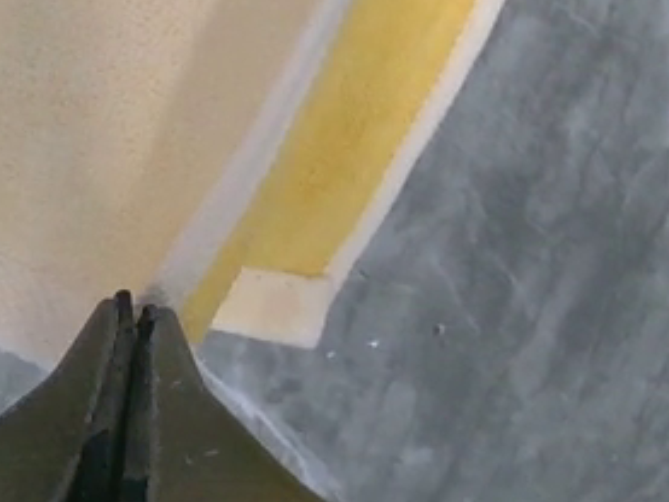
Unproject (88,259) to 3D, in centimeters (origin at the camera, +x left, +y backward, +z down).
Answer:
(5.2, -19.4, 0.2)

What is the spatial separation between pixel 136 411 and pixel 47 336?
0.108 meters

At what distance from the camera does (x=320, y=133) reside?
0.200m

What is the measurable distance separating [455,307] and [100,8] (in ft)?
0.349

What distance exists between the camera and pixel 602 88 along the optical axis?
217mm

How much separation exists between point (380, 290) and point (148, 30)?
8.0cm

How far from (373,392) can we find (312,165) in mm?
60

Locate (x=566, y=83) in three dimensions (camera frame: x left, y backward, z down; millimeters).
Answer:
(-49, -214, -37)

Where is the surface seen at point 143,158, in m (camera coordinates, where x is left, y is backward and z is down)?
(0.039, -0.190, -0.019)

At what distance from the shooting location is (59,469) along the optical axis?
0.266ft

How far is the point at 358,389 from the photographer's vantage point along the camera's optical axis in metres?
0.227

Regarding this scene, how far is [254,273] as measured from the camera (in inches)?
8.18

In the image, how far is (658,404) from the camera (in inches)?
10.09

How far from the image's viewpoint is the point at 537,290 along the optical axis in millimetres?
232

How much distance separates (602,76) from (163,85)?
9.7 centimetres

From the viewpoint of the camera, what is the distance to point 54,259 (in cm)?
19.2

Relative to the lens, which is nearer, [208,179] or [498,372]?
[208,179]

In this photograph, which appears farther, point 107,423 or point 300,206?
point 300,206

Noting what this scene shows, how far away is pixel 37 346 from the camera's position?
0.199 metres

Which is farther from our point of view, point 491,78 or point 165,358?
point 491,78

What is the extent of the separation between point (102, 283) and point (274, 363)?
45mm

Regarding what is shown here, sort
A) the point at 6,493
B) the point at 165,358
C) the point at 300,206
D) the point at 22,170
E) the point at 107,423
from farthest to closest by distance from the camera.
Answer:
1. the point at 300,206
2. the point at 22,170
3. the point at 165,358
4. the point at 107,423
5. the point at 6,493

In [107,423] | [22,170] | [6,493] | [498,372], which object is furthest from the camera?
[498,372]
